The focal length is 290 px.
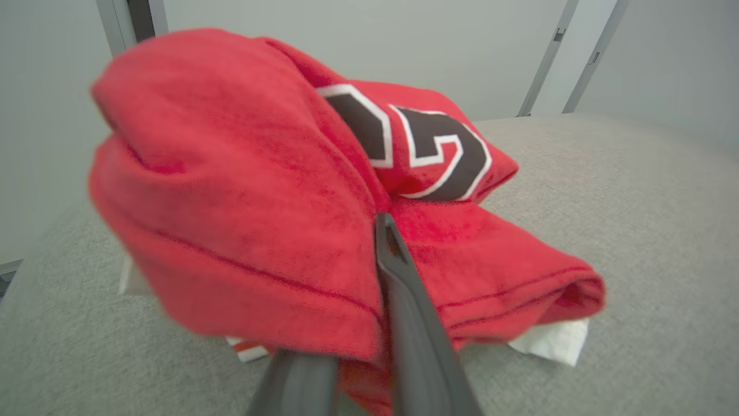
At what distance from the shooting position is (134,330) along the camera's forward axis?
0.423 feet

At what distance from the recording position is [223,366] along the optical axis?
0.386 feet

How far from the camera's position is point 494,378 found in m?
0.121

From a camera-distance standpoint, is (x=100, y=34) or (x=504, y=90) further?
(x=504, y=90)

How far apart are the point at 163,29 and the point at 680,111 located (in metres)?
1.149

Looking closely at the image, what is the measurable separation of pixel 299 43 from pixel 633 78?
946 mm

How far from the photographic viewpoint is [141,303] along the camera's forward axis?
0.459 ft

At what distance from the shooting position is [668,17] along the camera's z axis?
676mm

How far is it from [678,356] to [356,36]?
60.0cm

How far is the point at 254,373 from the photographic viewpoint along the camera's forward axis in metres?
0.116

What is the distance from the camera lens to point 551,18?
0.807 m

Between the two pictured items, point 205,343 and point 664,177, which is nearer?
point 205,343

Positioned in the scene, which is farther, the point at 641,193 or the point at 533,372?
the point at 641,193

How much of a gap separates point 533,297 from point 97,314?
196mm

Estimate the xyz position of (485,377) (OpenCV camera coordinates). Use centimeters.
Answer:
(5.1, 7.4, 12.1)

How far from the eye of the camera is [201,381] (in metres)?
0.113

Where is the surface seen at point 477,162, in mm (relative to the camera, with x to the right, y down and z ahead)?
(45, -19, 114)
